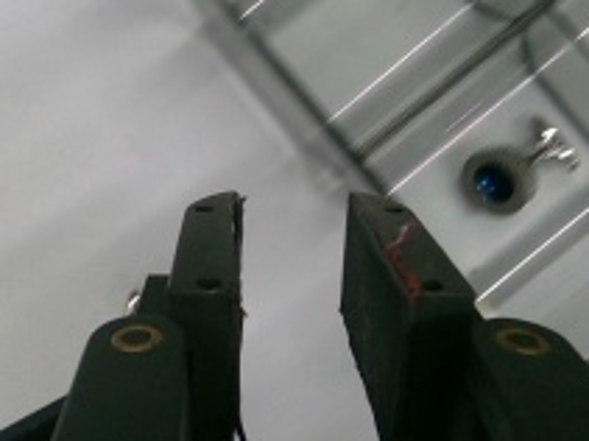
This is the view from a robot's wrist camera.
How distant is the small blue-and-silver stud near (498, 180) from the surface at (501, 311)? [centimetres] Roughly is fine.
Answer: about 4 centimeters
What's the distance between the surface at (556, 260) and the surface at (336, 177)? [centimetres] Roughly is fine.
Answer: about 6 centimeters
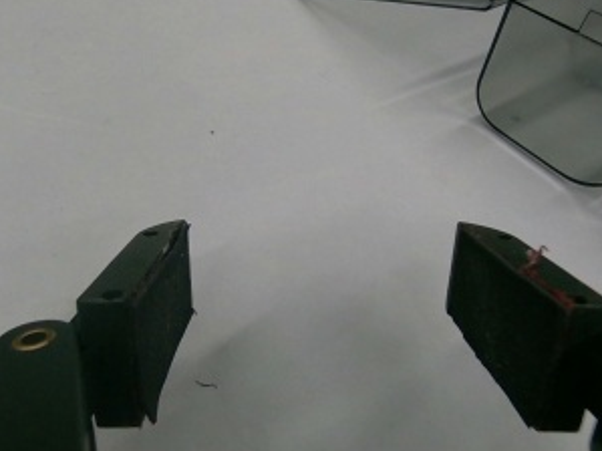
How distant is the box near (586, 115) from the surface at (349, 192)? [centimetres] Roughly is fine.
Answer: about 9 centimeters
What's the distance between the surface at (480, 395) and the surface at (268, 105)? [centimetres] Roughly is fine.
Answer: about 13 centimeters
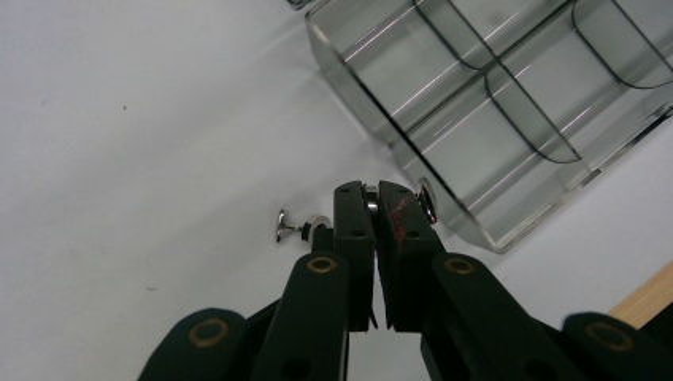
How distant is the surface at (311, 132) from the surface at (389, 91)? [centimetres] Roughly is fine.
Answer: about 5 centimeters
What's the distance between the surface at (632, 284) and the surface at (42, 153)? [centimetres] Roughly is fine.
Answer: about 31 centimeters
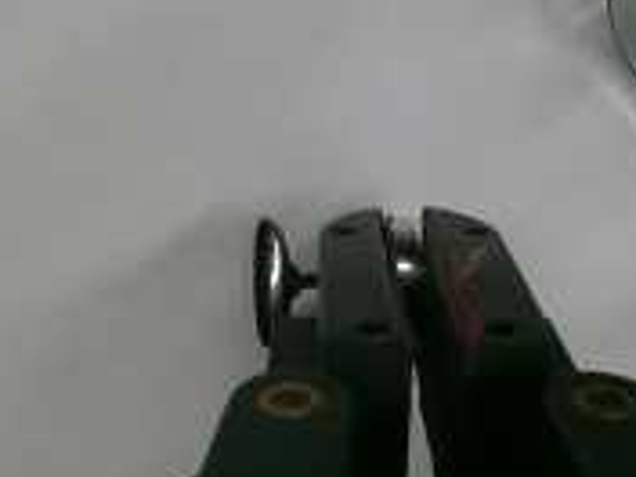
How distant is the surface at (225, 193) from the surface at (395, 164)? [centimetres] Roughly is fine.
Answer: about 3 centimeters
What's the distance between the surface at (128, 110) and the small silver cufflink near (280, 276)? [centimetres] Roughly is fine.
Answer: about 3 centimeters
